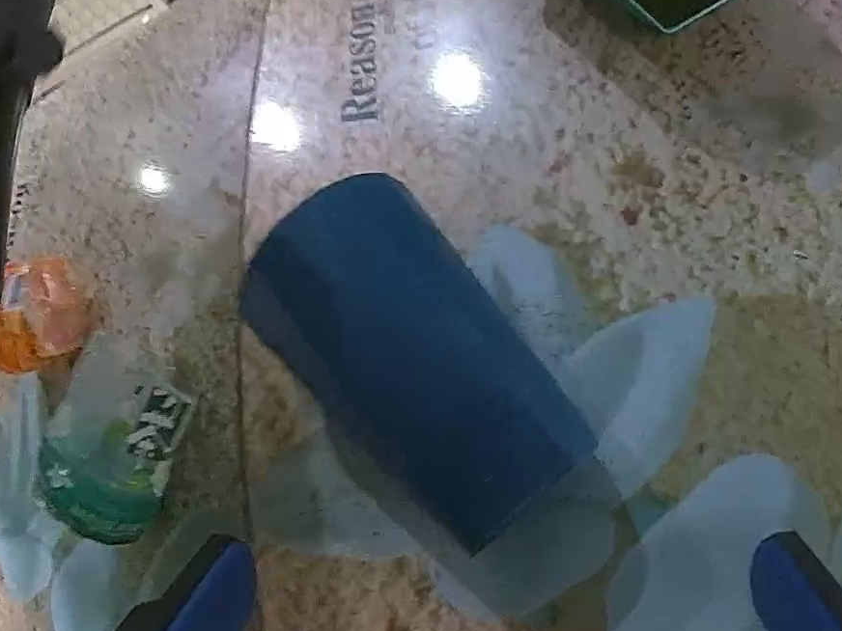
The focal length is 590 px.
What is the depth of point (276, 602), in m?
0.227
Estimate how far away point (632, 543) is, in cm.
20.3
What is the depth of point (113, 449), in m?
0.200
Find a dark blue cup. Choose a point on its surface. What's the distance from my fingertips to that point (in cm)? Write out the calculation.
Where the fingertips would meet: pixel (510, 531), depth ≈ 12.9 cm
Dark blue cup: pixel (357, 290), depth ≈ 16.8 cm
Ahead = object depth - fingertip depth = 16.8 - 12.9 = 3.9 cm
Right of the fingertips ≈ -4.4 cm
Down from the fingertips ≈ -5.9 cm
Total distance = √(ahead² + right² + down²) = √(3.9² + (-4.4)² + (-5.9)²) = 8.3 cm
